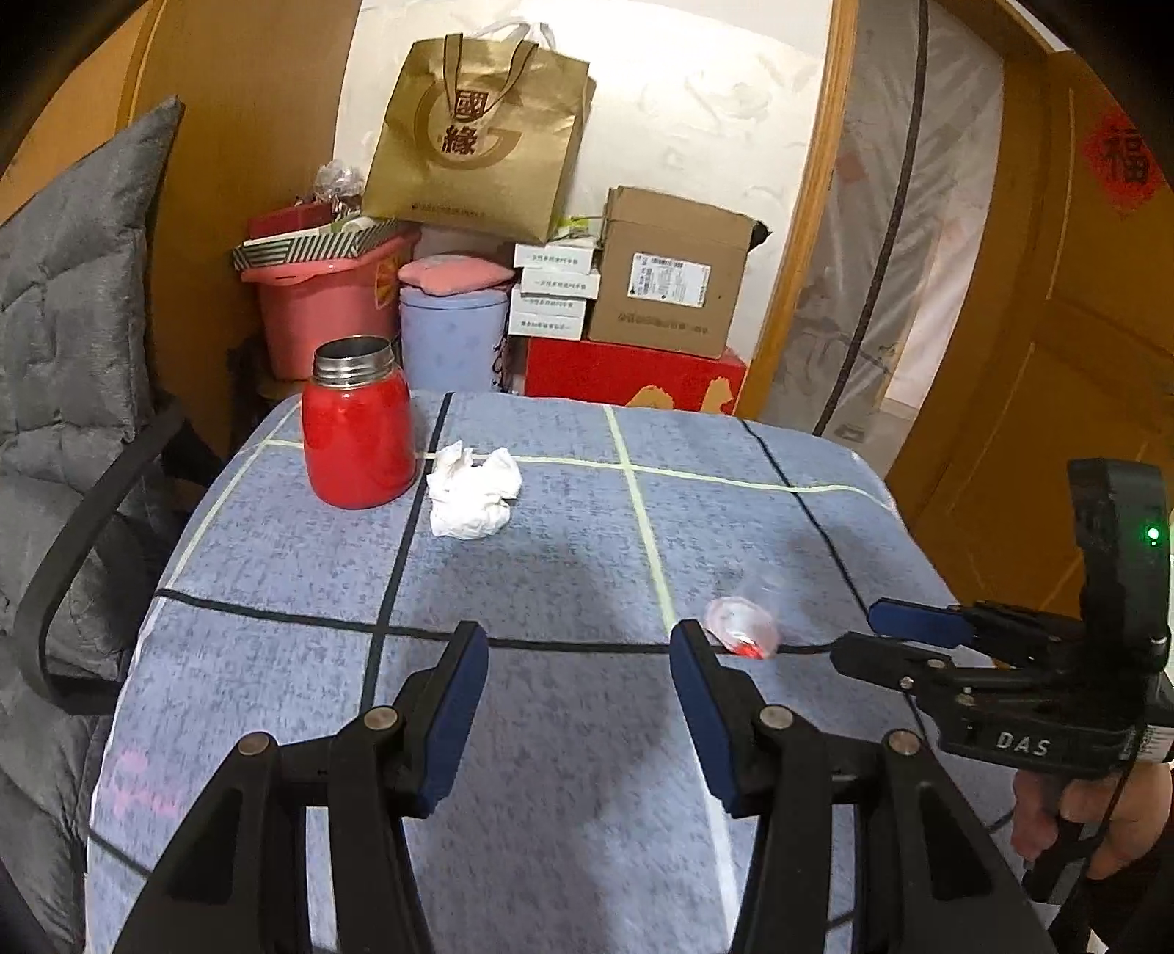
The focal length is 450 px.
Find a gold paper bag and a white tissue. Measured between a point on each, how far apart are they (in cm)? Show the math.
Gold paper bag: pixel (491, 164), depth ≈ 47.7 cm
White tissue: pixel (470, 494), depth ≈ 26.7 cm
Offset across the image ≈ 47.5 cm
Depth offset = 47.7 - 26.7 = 21.0 cm
Distance = √(offset across the image² + depth offset²) = √(47.5² + 21.0²) = 51.9 cm
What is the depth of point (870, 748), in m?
0.066
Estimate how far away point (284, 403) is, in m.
0.368
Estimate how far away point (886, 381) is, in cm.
121.1
